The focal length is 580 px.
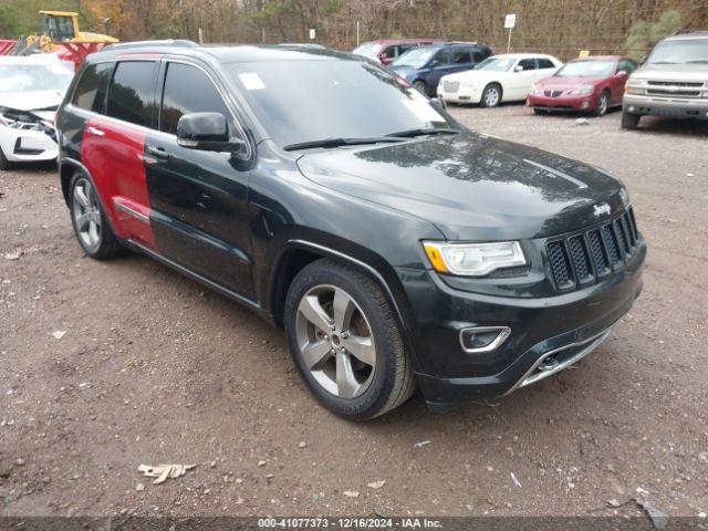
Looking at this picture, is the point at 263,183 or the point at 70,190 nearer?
the point at 263,183

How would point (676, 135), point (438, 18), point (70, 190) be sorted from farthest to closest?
point (438, 18)
point (676, 135)
point (70, 190)

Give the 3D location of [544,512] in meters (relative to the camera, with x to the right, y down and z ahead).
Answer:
(0.81, 1.05, 2.44)

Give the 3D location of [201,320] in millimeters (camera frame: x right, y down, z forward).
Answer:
(-1080, 389, 4086)

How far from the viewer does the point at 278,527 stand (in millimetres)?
2396

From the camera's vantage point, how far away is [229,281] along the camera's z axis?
3479 millimetres

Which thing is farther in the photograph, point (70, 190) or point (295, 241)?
point (70, 190)

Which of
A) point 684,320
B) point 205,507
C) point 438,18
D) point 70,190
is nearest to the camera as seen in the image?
point 205,507

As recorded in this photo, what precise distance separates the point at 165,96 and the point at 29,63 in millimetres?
8268

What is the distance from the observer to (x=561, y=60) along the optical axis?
23.0m

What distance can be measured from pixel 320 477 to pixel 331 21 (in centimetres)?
3346

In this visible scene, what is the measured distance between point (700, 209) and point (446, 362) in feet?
17.1

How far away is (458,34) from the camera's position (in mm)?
27391

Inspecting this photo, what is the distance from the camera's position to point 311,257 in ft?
9.84

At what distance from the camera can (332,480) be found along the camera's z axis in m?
2.62

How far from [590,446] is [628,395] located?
0.54 m

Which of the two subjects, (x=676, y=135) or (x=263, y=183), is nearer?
(x=263, y=183)

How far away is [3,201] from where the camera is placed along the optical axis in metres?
7.45

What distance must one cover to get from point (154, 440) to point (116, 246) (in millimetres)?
2612

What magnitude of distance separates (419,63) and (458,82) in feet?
5.71

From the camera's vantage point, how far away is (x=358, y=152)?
3.17 metres

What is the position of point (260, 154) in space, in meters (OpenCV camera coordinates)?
(-0.50, -0.60, 3.11)

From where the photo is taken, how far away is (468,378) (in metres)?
2.49
